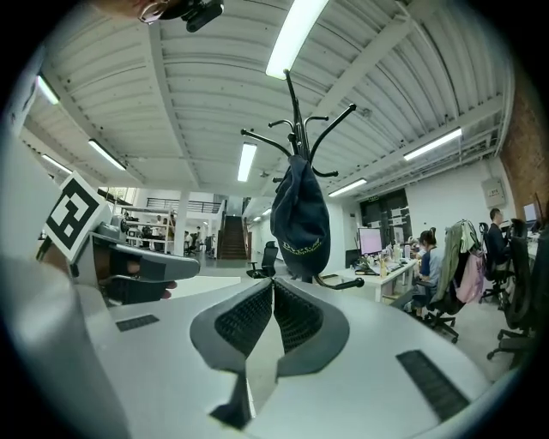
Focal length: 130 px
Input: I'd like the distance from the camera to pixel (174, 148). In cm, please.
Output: Approximately 207.6 cm.
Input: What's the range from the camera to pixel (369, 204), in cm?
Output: The depth is 411.9 cm.
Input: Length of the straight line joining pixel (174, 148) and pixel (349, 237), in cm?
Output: About 529.4 cm apart.
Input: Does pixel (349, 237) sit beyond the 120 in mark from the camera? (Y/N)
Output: Y
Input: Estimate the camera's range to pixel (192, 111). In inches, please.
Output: 54.5 in or so.
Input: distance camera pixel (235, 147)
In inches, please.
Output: Looks like 89.4 in.
